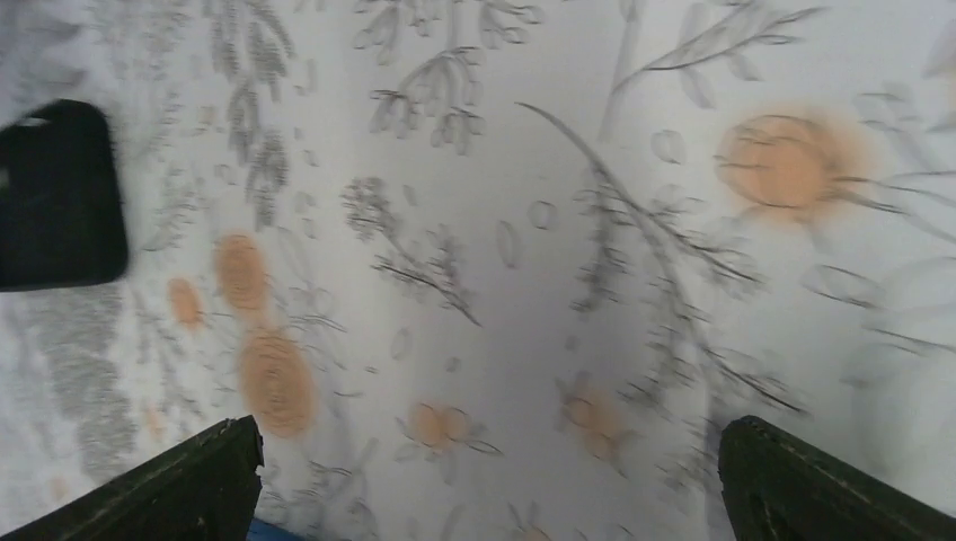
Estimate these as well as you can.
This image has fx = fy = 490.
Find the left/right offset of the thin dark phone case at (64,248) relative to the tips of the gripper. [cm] Estimate: 18.5 cm left.
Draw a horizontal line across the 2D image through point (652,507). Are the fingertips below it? No.
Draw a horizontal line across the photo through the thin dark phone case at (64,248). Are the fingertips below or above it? In the photo, the fingertips are below the thin dark phone case at (64,248).
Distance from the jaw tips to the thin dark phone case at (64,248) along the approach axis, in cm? Approx. 12.1 cm.
